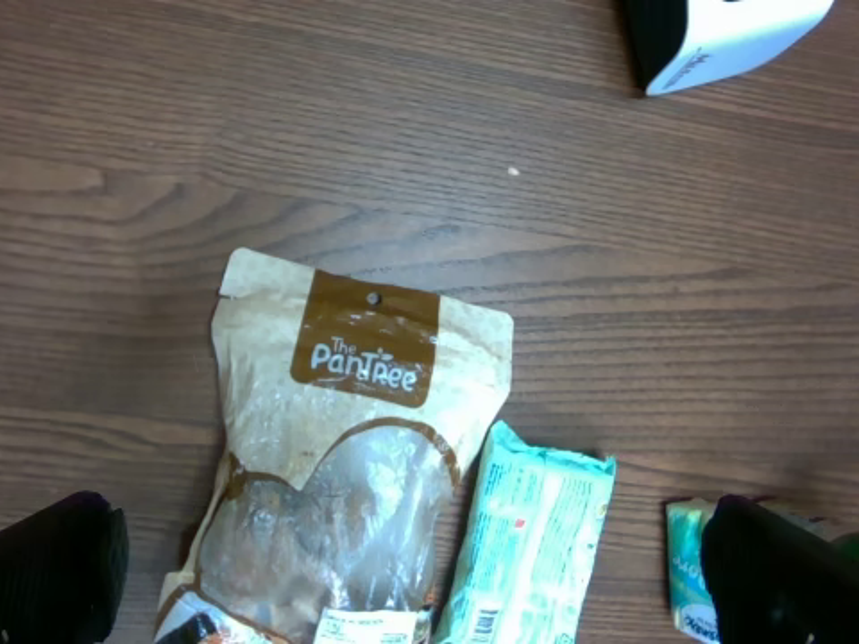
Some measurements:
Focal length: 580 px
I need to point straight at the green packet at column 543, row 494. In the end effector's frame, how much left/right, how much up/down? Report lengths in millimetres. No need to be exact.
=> 77 millimeters right; 142 millimeters down
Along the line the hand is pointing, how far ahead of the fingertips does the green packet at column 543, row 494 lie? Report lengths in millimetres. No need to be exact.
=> 163 millimeters
